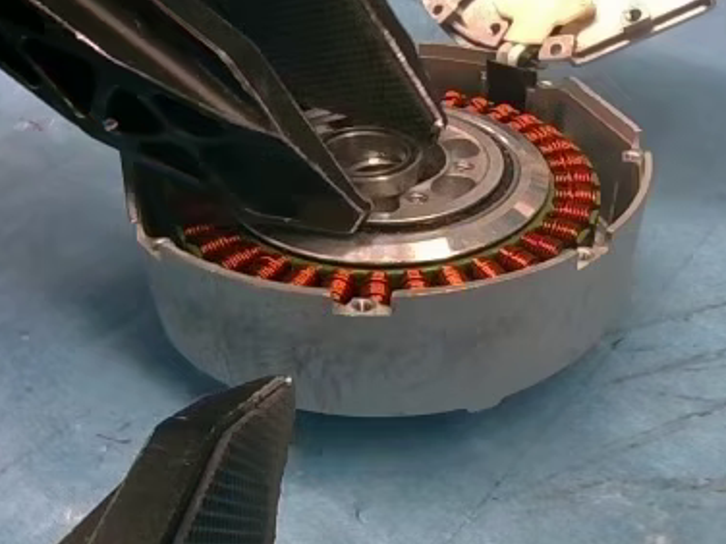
From the viewpoint of this photo, the grey wall seen at [390, 346] is 118 mm away.
The point at [365, 477] lies at a distance from the grey wall seen at [390, 346] of about 27 mm.
The range from the camera to the point at [483, 467] is 129 mm.
